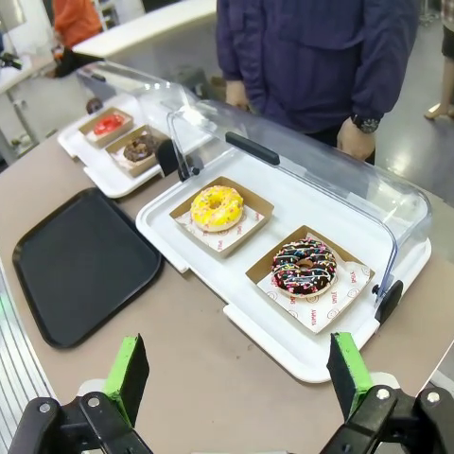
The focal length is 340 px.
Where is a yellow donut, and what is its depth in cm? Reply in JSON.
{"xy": [218, 207], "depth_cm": 58.9}
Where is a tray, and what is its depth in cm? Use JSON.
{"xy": [80, 261], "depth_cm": 59.3}
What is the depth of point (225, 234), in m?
0.58
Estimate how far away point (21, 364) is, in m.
0.60
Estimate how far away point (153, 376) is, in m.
0.44
